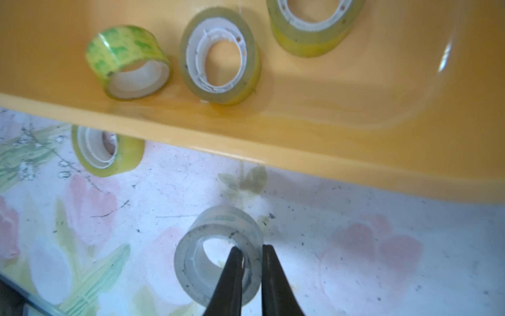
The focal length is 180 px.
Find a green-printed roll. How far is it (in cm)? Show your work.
Position in the image: (125, 48)
Opposite edges: (99, 79), (158, 44)
Apparent span = sqrt((158 - 99)^2 + (79 - 44)^2) = 69 px
True span: about 3.6 cm
Depth = focal length * true span / apparent span = 180 * 3.6 / 69 = 9.4 cm
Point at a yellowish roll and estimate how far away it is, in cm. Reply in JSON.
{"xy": [307, 40], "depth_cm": 8.7}
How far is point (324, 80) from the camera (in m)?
0.104
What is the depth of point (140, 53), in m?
0.093
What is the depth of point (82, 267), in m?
0.168
